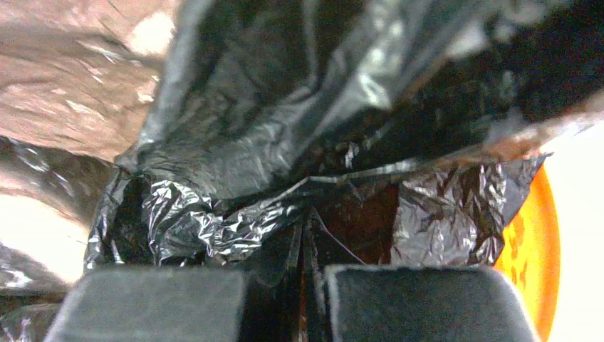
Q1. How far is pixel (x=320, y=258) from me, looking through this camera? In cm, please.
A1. ~8cm

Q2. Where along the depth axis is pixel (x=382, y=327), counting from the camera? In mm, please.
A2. ~29mm

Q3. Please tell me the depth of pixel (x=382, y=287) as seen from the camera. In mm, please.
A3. ~32mm

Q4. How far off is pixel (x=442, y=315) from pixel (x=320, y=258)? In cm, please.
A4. ~5cm

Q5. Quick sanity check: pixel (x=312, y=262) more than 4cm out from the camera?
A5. Yes

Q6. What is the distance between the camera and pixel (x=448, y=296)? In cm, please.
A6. ~3cm

